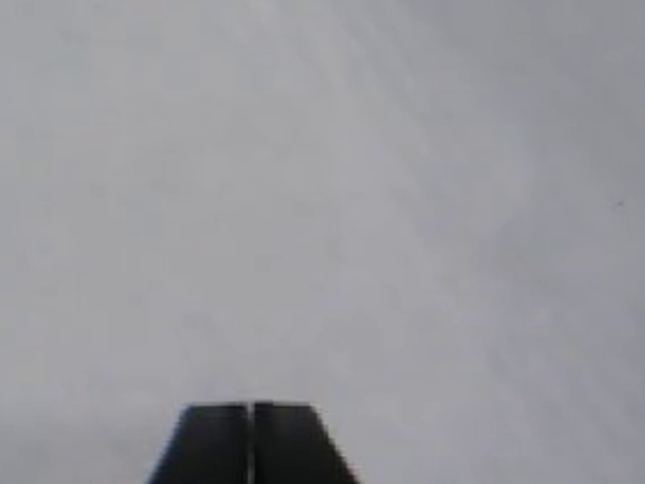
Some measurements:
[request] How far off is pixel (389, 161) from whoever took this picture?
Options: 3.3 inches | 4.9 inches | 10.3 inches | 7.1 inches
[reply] 10.3 inches
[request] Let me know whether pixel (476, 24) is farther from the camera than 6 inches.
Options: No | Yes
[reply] Yes
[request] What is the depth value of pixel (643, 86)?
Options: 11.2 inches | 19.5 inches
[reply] 11.2 inches
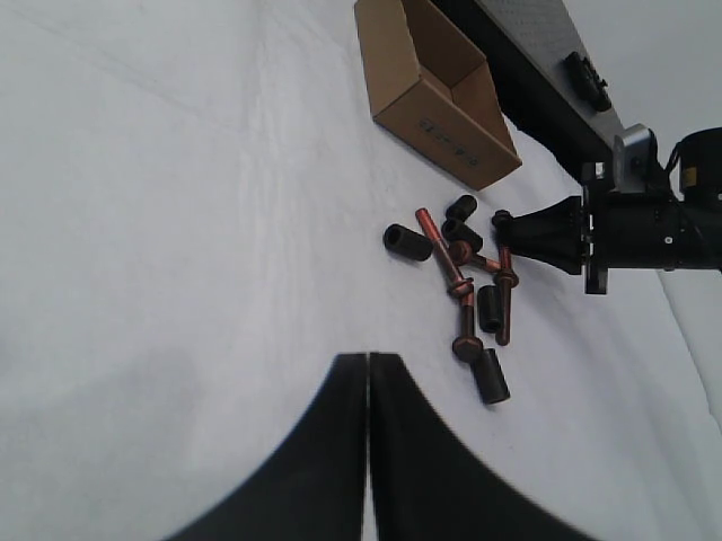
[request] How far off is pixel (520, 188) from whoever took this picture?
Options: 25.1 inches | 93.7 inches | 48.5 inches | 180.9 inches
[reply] 25.1 inches
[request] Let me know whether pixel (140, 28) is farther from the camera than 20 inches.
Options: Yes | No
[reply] No
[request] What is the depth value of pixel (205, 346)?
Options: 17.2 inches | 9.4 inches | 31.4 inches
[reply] 9.4 inches
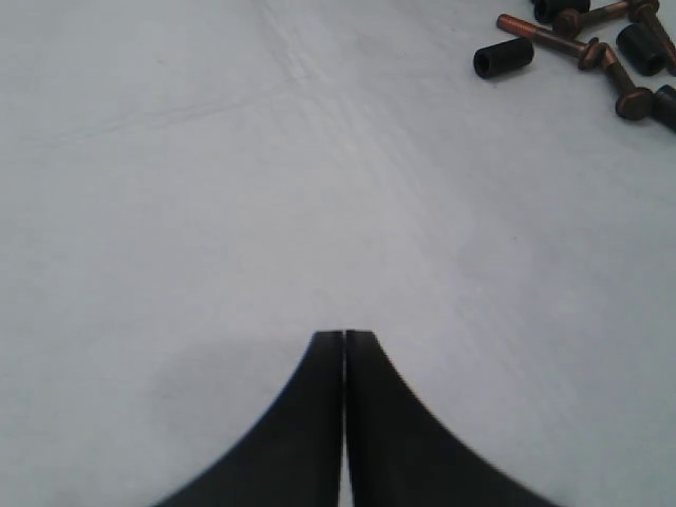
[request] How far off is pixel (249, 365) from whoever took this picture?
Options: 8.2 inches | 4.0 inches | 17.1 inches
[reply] 8.2 inches
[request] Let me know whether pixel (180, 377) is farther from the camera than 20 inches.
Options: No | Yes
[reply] No
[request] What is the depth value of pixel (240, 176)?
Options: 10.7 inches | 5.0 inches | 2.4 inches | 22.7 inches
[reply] 10.7 inches
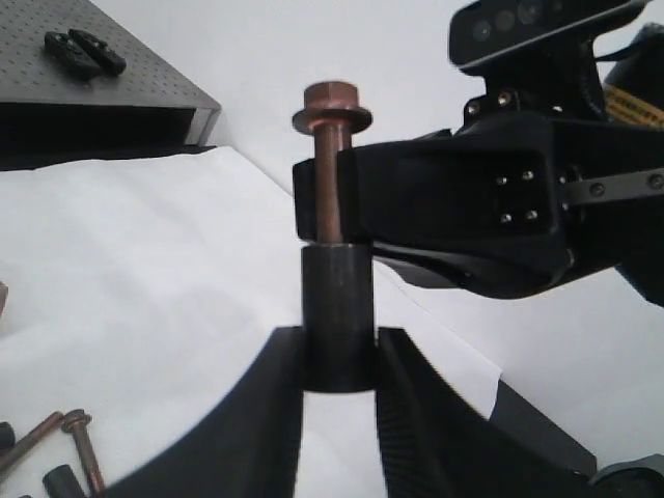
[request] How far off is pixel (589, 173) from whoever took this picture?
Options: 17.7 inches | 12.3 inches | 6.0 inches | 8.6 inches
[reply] 6.0 inches
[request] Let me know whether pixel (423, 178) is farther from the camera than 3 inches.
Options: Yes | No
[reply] Yes
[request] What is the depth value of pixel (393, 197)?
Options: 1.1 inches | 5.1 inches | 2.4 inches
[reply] 5.1 inches
